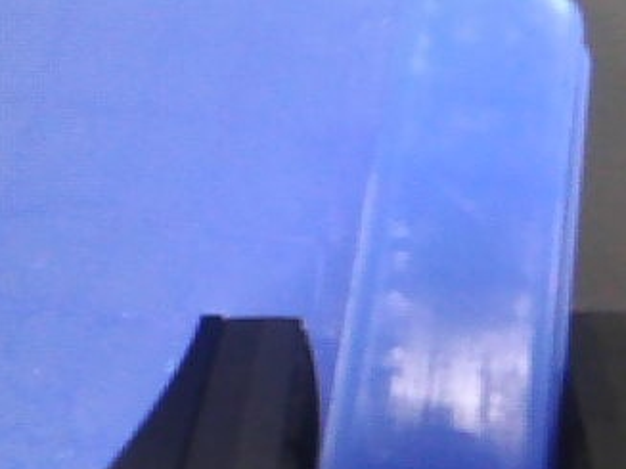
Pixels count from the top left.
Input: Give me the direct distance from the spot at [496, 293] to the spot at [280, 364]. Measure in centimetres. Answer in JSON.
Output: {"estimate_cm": 2.4}
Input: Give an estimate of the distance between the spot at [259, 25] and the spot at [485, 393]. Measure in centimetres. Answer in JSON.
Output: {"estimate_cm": 22.6}
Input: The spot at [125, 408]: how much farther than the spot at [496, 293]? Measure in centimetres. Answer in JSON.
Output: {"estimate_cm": 17.4}
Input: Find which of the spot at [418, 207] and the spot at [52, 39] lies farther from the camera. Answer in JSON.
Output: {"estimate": "spot at [52, 39]"}
